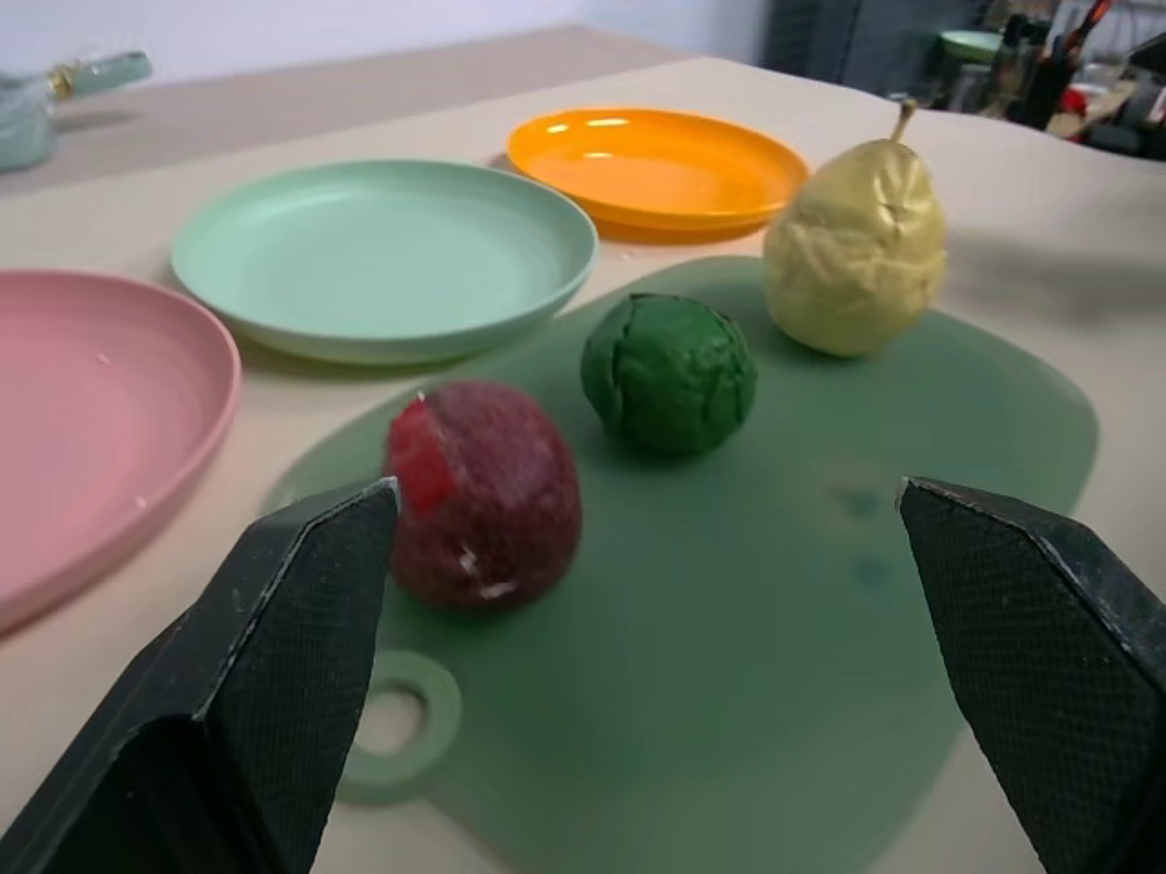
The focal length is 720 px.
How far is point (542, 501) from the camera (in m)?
0.178
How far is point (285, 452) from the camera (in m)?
0.243
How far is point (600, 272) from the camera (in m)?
0.372
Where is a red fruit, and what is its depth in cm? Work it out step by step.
Location: (483, 494)
Edge pixels: (472, 381), (493, 610)
Apparent size = sqrt((493 - 472)**2 + (610 - 381)**2) = 230 px
Actual size ~ 6.0 cm
Distance from the camera = focal length * actual size / apparent size = 720 * 6.0 / 230 = 18.8 cm
